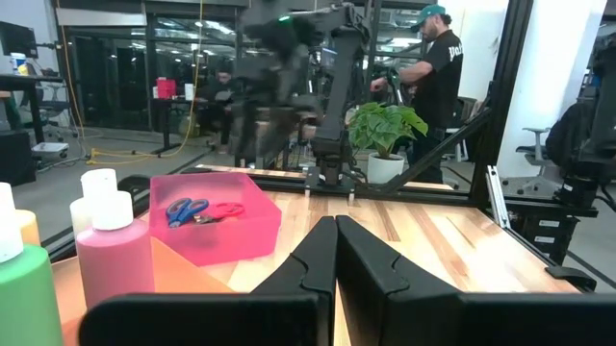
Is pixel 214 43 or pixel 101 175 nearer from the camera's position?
pixel 101 175

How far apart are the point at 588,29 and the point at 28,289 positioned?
434.3 cm

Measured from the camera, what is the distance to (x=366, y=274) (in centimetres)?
6.9

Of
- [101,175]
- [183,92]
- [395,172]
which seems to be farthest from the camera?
[183,92]

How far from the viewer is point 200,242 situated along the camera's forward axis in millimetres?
428

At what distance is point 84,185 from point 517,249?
0.653 metres

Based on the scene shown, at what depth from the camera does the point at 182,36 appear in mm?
4227

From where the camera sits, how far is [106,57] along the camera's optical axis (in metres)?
4.232

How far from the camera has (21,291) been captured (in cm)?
18.6

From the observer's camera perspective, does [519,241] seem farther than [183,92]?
No

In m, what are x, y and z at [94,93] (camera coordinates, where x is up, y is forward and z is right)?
(1.161, 4.339, -3.023)

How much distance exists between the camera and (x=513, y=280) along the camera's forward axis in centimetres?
46.7

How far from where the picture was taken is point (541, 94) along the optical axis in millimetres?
3225

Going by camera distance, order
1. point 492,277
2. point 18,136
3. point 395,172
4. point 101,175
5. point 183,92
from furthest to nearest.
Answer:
point 183,92
point 18,136
point 395,172
point 492,277
point 101,175

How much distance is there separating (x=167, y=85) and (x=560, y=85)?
4318 mm

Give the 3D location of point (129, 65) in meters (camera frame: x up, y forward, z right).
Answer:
(1.527, 4.273, -2.494)

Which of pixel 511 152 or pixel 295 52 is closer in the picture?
pixel 295 52

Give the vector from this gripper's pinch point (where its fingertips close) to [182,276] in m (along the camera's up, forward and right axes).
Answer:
(-0.089, 0.225, -0.147)

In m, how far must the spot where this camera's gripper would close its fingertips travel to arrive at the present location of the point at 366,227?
0.517

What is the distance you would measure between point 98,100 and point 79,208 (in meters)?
5.070

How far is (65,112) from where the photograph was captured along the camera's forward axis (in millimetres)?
3891

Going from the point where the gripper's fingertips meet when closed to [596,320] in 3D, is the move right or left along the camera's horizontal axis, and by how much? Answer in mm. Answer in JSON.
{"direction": "right", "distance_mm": 23}

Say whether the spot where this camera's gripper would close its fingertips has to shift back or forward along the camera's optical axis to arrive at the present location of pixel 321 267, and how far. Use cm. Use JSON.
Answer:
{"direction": "back", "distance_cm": 4.2}

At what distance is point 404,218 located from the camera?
66.5 centimetres

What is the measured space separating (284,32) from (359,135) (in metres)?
0.407

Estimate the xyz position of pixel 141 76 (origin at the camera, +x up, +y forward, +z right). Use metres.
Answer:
(1.390, 4.305, -2.336)

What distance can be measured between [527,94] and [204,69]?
3.785 m
